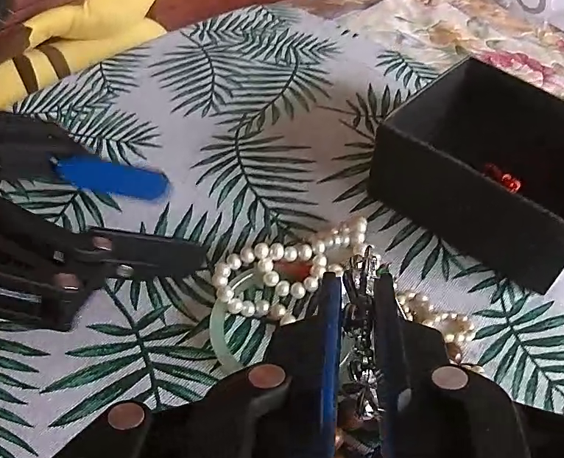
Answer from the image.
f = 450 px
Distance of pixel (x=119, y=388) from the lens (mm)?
Maybe 195 mm.
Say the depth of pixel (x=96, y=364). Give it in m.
I'd estimate 0.202 m.
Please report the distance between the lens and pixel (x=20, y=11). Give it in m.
Maybe 0.698 m.
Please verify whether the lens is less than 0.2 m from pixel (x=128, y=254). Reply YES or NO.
YES.
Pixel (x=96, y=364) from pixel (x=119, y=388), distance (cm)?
That's roughly 1.8 cm.
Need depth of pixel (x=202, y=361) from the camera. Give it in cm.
Roughly 20.6 cm.
